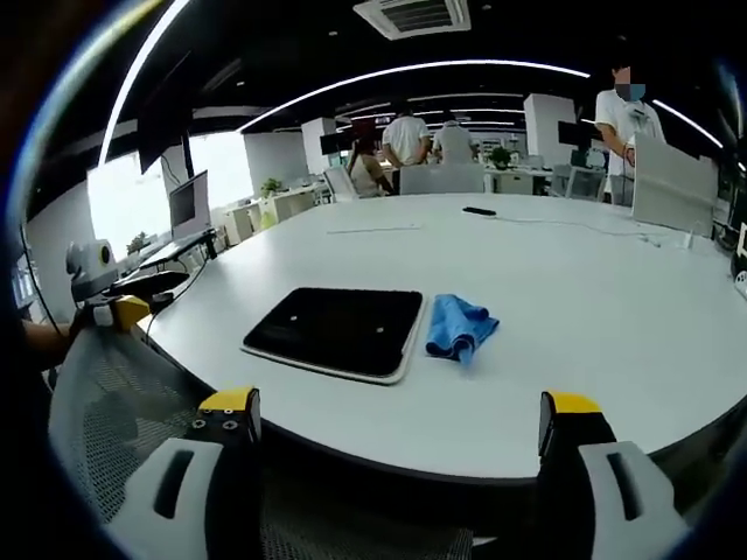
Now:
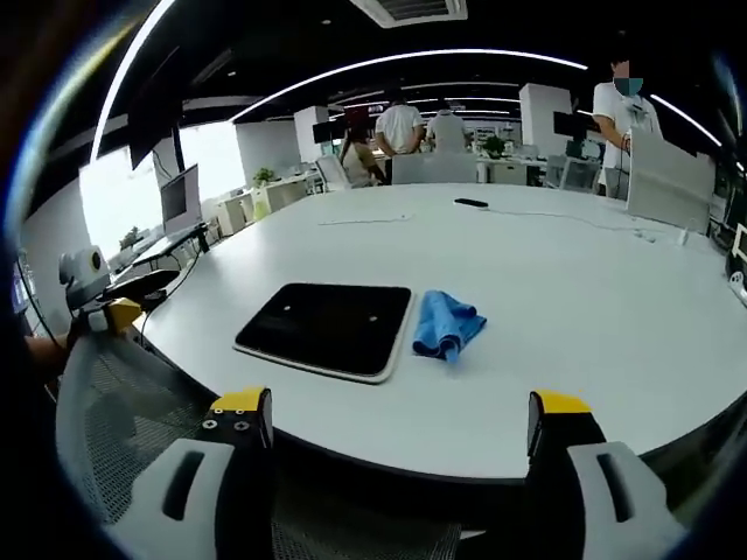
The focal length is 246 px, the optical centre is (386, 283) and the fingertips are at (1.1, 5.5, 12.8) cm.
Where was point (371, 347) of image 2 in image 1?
[383, 348]
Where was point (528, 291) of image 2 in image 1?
[537, 295]
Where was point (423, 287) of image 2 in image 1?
[434, 291]
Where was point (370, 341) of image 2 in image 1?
[381, 343]
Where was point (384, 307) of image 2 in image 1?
[395, 310]
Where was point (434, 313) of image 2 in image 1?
[447, 315]
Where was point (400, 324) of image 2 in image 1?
[412, 327]
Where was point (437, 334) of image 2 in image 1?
[450, 335]
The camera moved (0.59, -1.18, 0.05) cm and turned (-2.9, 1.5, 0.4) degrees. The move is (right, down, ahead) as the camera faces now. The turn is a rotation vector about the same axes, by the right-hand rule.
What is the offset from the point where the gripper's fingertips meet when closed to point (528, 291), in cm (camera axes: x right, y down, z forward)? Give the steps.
Match in image 1: (537, 295)
Lens distortion: too large to triangulate
Depth ≈ 30.5 cm
Right of the camera ≈ 19.9 cm
Down from the camera ≈ 1.1 cm
Offset = (right, down, depth) - fingertips = (19.9, 1.1, 30.5) - (1.1, 5.5, 12.8) = (18.8, -4.4, 17.7) cm
Between the fingers? no
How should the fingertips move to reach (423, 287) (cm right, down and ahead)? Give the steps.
Match in image 1: (434, 291)
Lens distortion: small
Corrected for the turn = (434, 291) rotated by (2.9, -1.5, -0.4) degrees = (427, 278)
Disparity in y = 278 - 287 = -9 px, too small to triangulate
Depth ≈ 35.1 cm
Right of the camera = (x - centre x) * depth / focal length = (423 - 386) * 35.1 / 246 = 5.3 cm
Down from the camera = (y - centre y) * depth / focal length = (287 - 283) * 35.1 / 246 = 0.6 cm
Offset = (right, down, depth) - fingertips = (5.3, 0.6, 35.1) - (1.1, 5.5, 12.8) = (4.2, -4.9, 22.3) cm
Between the fingers? no
